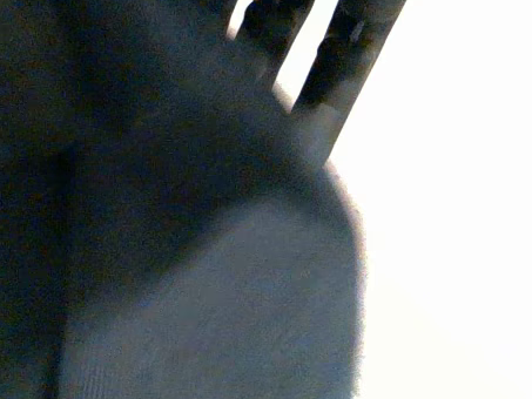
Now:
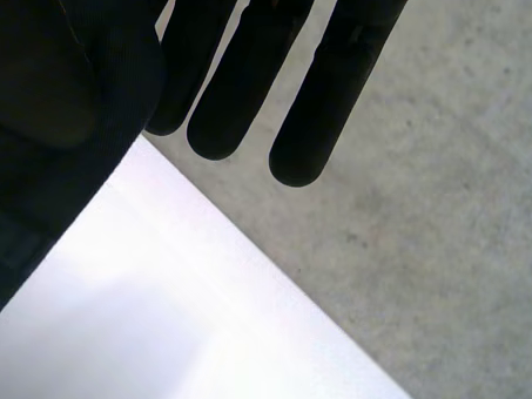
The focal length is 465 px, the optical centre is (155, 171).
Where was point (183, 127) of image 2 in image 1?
hidden
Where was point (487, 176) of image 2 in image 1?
out of view
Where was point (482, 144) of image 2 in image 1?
out of view
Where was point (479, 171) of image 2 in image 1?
out of view
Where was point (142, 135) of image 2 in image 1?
hidden
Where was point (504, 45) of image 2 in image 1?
out of view
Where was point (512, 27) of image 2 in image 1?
out of view
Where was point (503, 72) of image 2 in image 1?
out of view
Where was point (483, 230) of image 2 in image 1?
out of view
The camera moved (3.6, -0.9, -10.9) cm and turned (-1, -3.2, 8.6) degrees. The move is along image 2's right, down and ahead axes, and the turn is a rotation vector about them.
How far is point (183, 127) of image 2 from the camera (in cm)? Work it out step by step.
In image 1: hidden, so can't triangulate
Estimated depth ~ 71.2 cm
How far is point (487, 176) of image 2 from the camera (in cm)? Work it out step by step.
In image 1: out of view, so can't triangulate
Estimated depth ~ 53.3 cm
